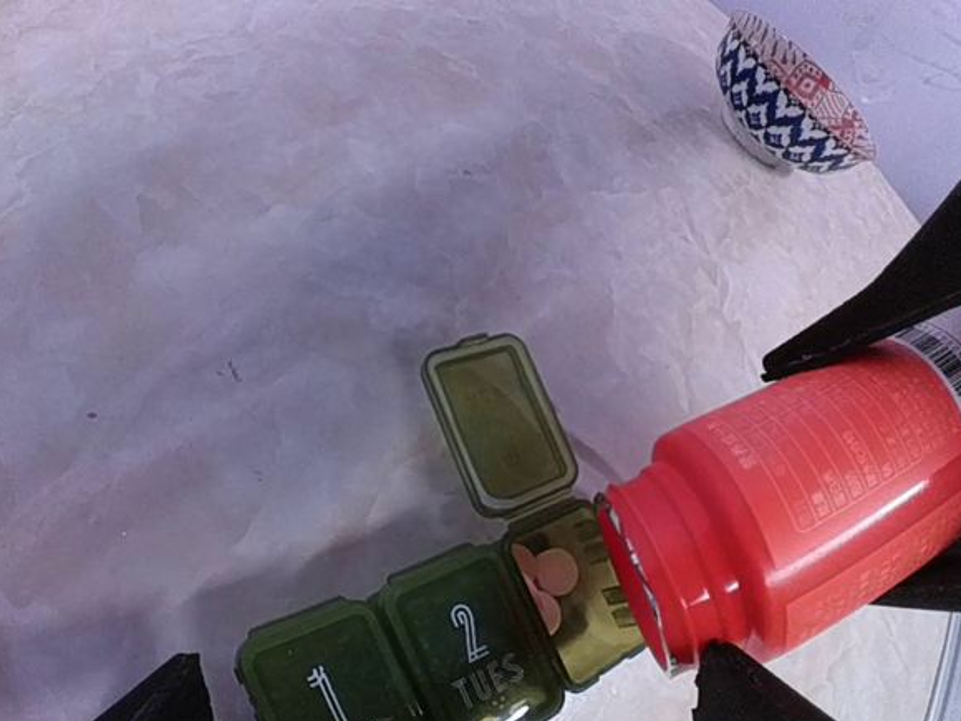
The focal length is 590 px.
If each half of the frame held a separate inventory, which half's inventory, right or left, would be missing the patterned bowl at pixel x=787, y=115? left
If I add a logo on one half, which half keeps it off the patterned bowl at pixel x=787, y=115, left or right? left
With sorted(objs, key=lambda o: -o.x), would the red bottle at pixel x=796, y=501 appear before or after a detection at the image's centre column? before
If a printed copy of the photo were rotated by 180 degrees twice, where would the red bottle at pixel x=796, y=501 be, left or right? right
